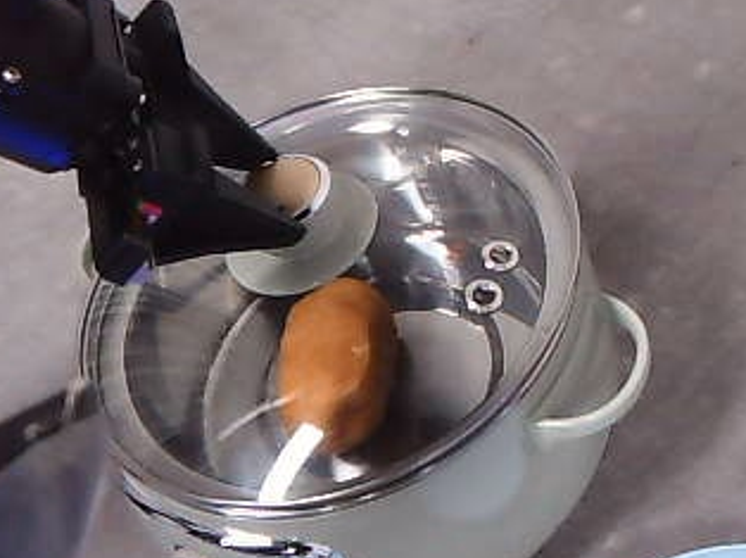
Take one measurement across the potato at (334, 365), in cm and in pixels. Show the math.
True size ≈ 5.6 cm
Endpoints: (279, 365), (395, 365)
Apparent size = 395 - 279 = 116 px
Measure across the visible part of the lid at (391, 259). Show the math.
True size ≈ 23.8 cm
Endpoints: (152, 486), (528, 131)
Apparent size = √((528 - 152)² + (486 - 131)²) = 517 px
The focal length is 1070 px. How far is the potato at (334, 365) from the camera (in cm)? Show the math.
Distance from the camera = focal length × true size / apparent size = 1070 × 5.6 / 116 = 51.7 cm
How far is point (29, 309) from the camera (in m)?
0.702
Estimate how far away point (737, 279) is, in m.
0.608
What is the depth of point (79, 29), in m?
0.382
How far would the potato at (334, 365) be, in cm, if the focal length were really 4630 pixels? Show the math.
Distance from the camera = focal length × true size / apparent size = 4630 × 5.6 / 116 = 223.5 cm
